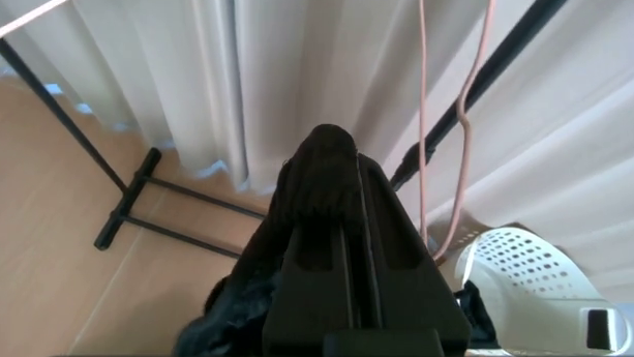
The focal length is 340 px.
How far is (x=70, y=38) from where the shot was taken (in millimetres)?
933

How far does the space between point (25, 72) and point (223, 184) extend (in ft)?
2.389

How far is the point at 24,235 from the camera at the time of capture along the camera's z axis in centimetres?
115.4

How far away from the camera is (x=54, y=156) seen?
1293 mm

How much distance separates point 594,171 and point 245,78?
0.759 m

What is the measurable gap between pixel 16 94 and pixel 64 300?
3.019 feet

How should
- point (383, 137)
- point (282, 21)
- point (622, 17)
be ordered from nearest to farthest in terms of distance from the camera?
point (622, 17)
point (282, 21)
point (383, 137)

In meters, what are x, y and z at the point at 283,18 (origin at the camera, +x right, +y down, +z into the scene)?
(-0.061, -0.297, 0.616)

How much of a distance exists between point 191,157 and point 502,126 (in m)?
1.030

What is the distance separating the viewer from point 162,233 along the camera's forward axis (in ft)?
3.986

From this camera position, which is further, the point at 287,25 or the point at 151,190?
the point at 151,190

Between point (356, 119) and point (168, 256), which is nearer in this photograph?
point (356, 119)

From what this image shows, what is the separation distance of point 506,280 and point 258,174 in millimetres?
1004

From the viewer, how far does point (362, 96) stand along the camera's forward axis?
77.1cm

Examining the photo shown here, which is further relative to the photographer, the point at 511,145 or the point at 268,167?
the point at 268,167

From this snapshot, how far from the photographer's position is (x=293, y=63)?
2.406ft

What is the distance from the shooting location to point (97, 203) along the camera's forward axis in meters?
1.237

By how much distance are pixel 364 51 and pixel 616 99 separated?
0.421m

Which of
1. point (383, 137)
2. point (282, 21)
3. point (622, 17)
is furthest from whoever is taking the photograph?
point (383, 137)

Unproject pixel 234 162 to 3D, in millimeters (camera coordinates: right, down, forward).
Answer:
(-278, -53, 1135)

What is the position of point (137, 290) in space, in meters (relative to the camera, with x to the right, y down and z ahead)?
(-0.607, 0.377, 1.124)

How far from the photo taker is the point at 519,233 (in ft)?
3.425

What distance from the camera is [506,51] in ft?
1.068
